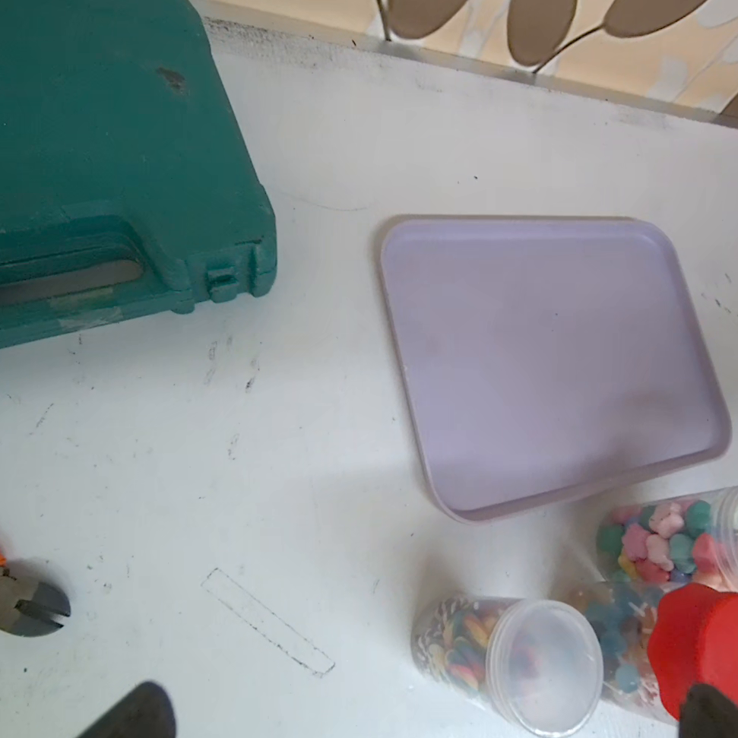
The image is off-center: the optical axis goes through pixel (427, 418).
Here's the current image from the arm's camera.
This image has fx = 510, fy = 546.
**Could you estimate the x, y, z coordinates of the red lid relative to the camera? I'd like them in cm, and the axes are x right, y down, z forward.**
14.4, 10.2, 25.4

